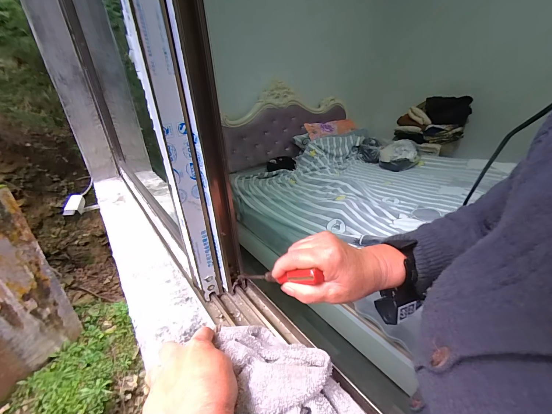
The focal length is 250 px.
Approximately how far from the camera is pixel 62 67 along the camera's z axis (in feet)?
2.611

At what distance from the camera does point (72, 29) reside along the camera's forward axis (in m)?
0.747

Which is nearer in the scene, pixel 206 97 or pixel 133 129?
pixel 206 97

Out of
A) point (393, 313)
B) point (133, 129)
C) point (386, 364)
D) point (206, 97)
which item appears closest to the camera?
point (206, 97)

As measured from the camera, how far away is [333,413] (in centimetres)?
22.0

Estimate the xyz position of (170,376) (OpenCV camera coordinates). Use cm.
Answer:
(-9.6, 15.5, 23.0)

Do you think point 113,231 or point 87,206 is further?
point 87,206

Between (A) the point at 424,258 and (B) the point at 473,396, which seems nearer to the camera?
(B) the point at 473,396

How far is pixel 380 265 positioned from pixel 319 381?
135mm

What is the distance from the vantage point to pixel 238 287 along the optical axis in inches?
15.12

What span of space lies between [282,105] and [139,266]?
2.228 metres

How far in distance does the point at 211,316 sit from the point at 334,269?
212 millimetres

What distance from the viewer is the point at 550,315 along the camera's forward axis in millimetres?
140

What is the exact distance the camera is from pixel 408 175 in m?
2.067

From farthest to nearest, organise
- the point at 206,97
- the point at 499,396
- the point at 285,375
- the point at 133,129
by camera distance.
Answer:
the point at 133,129 > the point at 206,97 > the point at 285,375 > the point at 499,396

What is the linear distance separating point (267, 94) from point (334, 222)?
1.479 m

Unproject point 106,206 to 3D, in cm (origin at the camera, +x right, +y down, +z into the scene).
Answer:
(-52.4, -0.3, 77.9)

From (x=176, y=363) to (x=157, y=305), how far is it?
0.643 feet

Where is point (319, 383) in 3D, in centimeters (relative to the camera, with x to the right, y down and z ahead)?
(3.9, 15.8, 22.6)

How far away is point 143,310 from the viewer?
1.324ft

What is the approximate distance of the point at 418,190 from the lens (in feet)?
5.599

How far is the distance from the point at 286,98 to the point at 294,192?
1.110 meters

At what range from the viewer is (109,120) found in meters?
0.913
